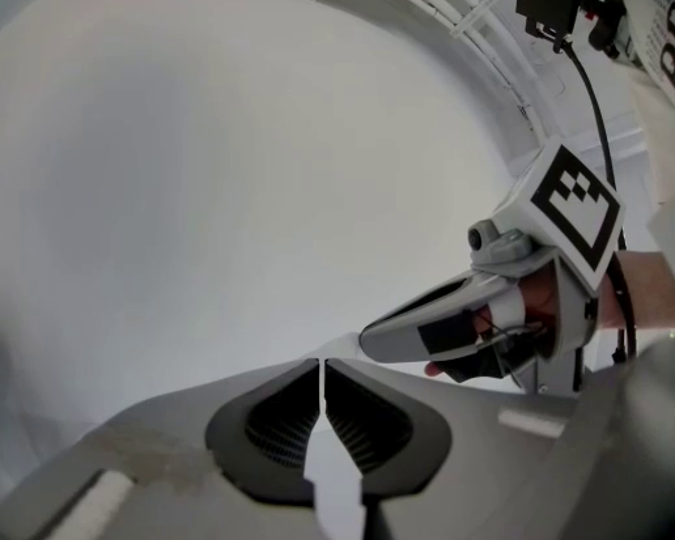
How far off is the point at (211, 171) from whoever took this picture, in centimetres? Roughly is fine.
About 33 centimetres.
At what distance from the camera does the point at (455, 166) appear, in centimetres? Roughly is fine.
About 68 centimetres.
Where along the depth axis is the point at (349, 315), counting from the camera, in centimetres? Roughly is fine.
About 46 centimetres.
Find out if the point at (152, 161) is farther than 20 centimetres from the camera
Yes.
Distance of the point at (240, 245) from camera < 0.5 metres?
Yes.
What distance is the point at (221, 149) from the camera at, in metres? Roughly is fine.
About 0.33 metres.
